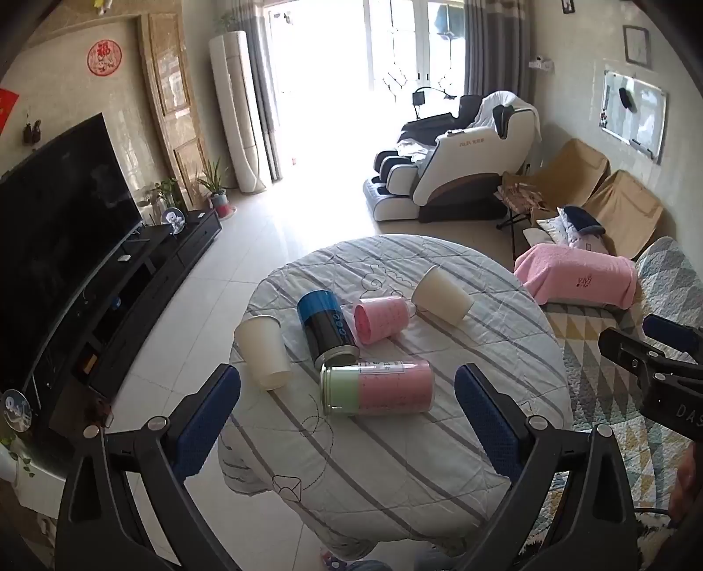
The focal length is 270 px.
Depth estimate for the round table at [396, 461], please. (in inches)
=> 10.8 inches
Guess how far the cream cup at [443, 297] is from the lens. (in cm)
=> 39.6 centimeters
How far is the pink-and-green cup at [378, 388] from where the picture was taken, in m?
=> 0.291 meters
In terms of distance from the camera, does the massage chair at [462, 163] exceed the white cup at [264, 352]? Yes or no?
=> Yes
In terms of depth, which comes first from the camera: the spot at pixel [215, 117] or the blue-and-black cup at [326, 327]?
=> The blue-and-black cup at [326, 327]
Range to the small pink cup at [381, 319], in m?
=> 0.374 meters
